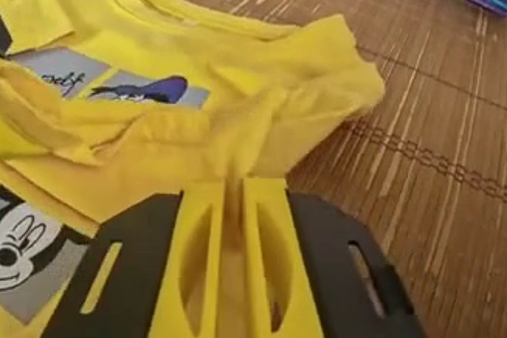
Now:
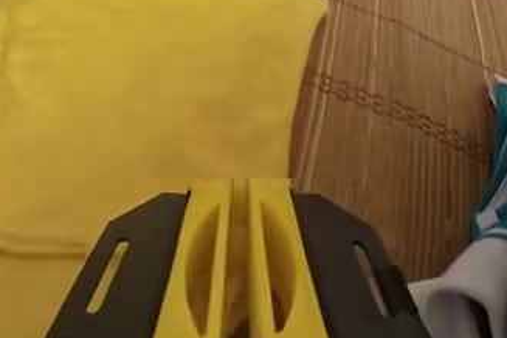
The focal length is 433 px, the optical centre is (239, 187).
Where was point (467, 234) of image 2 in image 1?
out of view
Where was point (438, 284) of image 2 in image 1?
out of view
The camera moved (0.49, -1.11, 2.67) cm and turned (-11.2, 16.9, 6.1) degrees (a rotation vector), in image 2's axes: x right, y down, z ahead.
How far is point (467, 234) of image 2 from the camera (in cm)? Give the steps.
In image 1: out of view, so can't triangulate
Depth ≈ 23.6 cm
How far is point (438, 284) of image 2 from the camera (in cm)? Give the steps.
In image 1: out of view, so can't triangulate
Depth ≈ 16.1 cm
